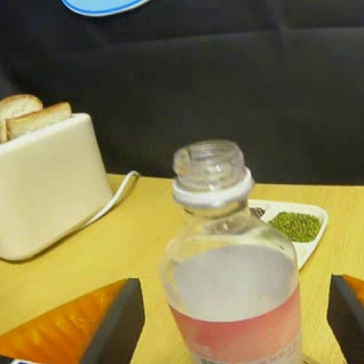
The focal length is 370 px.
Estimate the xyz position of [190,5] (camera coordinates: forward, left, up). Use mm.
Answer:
(534, -6, 319)

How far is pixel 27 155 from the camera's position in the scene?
431 millimetres

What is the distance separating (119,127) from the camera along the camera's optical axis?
2.311 feet

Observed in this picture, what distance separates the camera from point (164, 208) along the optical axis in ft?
1.744

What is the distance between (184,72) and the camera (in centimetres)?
58.9

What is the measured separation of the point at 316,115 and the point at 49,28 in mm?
570

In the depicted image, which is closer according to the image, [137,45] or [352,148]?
[352,148]

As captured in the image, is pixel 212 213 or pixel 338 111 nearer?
pixel 212 213

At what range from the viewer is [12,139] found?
17.47 inches

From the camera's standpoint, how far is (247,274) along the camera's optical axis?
0.410 feet

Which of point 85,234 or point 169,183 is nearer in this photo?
point 85,234

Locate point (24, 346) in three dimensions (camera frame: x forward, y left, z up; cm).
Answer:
(9.9, 5.0, -6.0)

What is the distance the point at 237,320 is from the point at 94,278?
29.6cm

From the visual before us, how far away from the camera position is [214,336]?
0.135 meters

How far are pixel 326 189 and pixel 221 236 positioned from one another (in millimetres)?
418

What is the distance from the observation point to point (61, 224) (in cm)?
48.1

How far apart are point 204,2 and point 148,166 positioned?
1.164 feet
